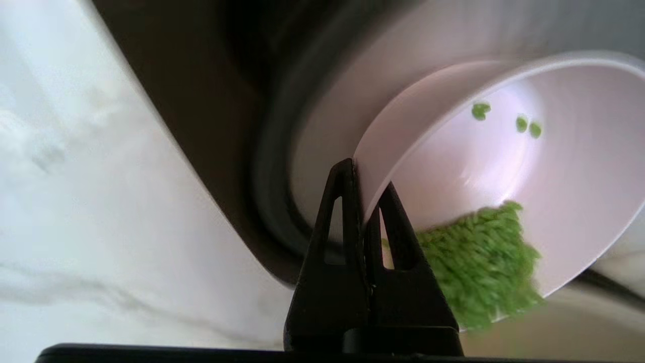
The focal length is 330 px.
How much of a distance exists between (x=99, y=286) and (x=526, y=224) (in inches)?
14.43

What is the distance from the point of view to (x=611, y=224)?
0.15 metres

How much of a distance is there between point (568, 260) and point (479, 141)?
0.07m

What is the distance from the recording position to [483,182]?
185 millimetres

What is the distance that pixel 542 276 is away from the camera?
0.563 feet

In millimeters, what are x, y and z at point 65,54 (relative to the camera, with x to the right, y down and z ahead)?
(-179, -92, 227)

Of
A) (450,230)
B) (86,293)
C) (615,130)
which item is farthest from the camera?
(86,293)

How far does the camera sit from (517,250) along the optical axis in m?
0.18

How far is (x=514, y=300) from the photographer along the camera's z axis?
0.17m

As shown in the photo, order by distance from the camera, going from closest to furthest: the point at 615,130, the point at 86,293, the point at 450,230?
the point at 615,130 → the point at 450,230 → the point at 86,293

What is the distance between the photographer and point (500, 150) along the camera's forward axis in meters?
0.17

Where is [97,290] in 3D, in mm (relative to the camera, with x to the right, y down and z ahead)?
(-220, 102, 318)

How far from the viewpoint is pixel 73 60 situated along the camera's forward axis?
0.23 m

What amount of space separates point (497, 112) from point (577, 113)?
0.105 ft

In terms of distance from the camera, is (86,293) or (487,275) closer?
(487,275)

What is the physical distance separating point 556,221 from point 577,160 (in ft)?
0.11

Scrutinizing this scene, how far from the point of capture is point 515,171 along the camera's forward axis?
0.18 metres

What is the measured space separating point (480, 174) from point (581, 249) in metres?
0.06

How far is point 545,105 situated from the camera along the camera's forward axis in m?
0.15

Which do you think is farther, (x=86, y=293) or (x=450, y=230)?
(x=86, y=293)

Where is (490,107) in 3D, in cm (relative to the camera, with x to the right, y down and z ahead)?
(8.2, -3.9, 16.0)

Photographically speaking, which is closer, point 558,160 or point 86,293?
point 558,160

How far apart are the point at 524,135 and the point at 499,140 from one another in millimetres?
12
